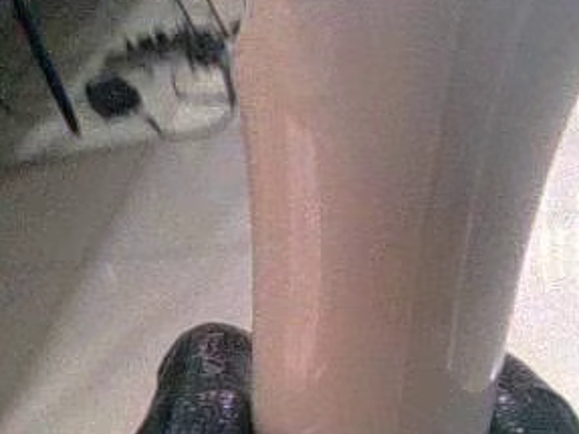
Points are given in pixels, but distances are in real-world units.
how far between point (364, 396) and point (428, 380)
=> 5mm
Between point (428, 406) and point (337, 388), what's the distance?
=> 7mm
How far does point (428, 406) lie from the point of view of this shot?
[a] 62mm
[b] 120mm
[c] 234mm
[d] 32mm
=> [a]
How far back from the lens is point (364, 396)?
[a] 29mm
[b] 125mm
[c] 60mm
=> [c]
